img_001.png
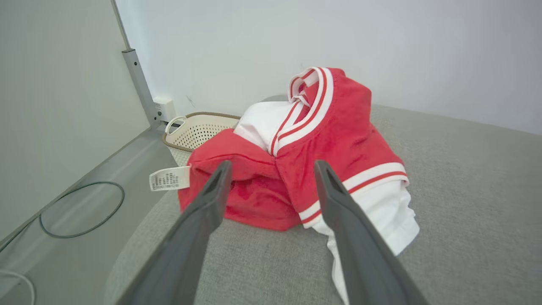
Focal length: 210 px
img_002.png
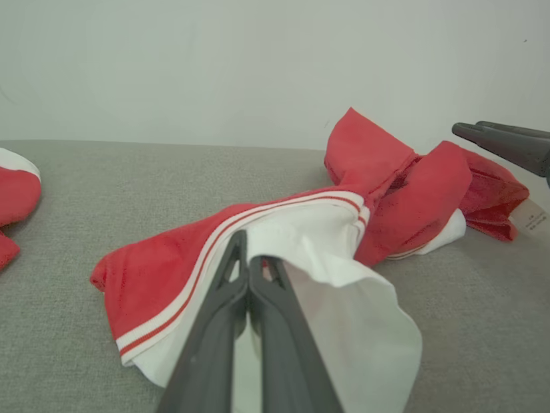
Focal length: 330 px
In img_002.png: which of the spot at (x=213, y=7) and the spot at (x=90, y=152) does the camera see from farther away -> The spot at (x=213, y=7).
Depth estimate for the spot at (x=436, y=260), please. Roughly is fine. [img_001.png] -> Around 7 in.
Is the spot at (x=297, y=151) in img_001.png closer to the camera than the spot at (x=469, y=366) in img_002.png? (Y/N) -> Y.
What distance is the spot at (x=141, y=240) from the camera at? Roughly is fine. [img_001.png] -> Around 8 in.
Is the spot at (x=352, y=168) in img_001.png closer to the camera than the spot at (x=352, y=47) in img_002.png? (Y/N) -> Y.
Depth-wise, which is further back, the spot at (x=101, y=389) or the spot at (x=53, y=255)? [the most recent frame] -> The spot at (x=53, y=255).
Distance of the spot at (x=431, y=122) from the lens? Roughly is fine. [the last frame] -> Around 29 in.
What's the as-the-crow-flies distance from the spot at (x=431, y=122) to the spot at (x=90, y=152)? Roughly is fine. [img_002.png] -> Around 26 in.
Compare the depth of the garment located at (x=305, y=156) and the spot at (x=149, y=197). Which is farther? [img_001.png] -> The spot at (x=149, y=197).
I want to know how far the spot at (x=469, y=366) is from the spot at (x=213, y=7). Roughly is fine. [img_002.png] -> Around 22 in.
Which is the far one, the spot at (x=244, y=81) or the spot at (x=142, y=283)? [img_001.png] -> The spot at (x=244, y=81).
